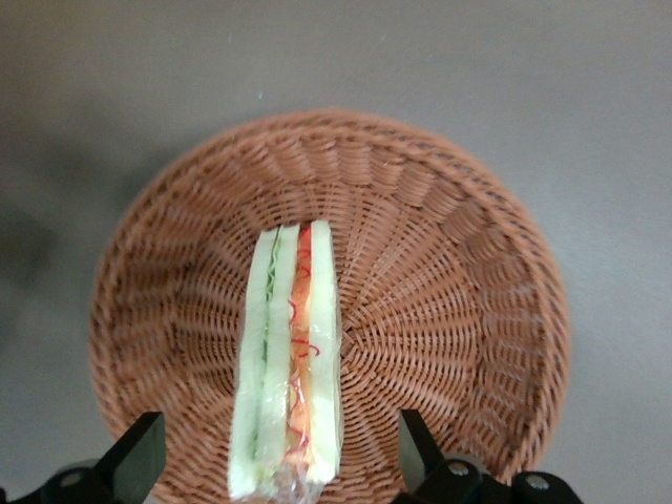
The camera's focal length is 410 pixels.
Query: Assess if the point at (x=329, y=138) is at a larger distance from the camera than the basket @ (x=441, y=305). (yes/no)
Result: No.
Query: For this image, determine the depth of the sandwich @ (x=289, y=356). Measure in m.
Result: 0.207
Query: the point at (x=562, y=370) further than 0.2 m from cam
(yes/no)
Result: Yes.
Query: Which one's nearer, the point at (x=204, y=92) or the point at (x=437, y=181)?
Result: point at (x=437, y=181)
